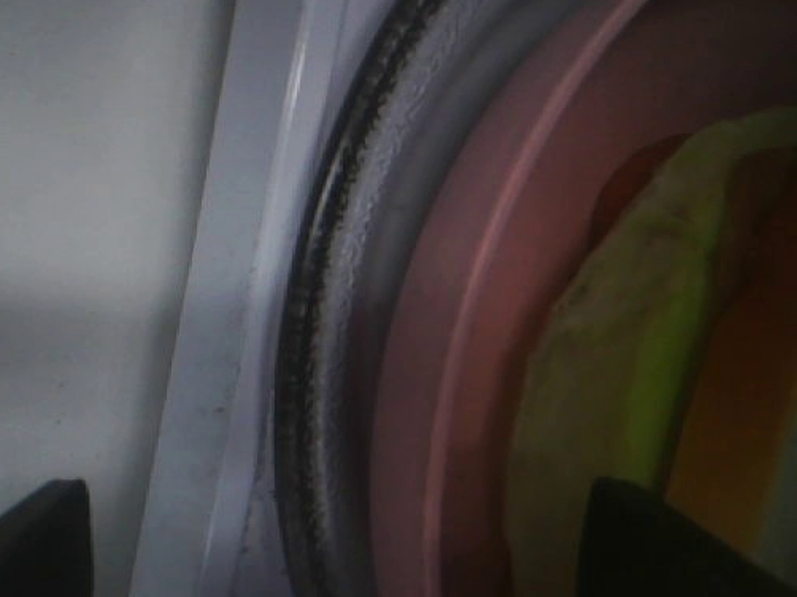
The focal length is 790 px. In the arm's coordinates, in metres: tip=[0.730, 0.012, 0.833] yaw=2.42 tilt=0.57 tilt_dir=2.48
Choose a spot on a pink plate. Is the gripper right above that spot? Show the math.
Pink plate: pixel (651, 64)
Spot straight below the gripper: (236, 448)
Offset right in the picture ≈ 0.093 m
Offset up in the picture ≈ 0.068 m
Picture right, in the arm's axes = (cos(yaw), sin(yaw)) = (cos(2.42), sin(2.42)) = (-0.751, 0.661)
Picture up, in the arm's axes = (-sin(yaw), cos(yaw)) = (-0.661, -0.751)
Move = offset right × picture right + offset up × picture up = 0.093 × (-0.751, 0.661) + 0.068 × (-0.661, -0.751) = (-0.115, 0.010) m
Target = tip + move = (0.730, 0.012) + (-0.115, 0.010) = (0.615, 0.022) m
Distance to move = √((-0.115)² + 0.010²) = 0.115 m
Lined up (within 0.02 m)? 0.115 ≥ 0.02, so no
